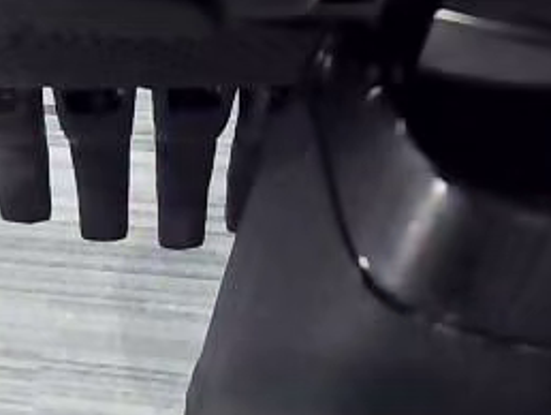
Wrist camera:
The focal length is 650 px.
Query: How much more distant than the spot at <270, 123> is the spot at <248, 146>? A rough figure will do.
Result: 1 inch
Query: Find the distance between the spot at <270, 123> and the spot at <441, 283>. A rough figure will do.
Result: 1 inch
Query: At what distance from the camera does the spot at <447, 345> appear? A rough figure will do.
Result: 3 inches
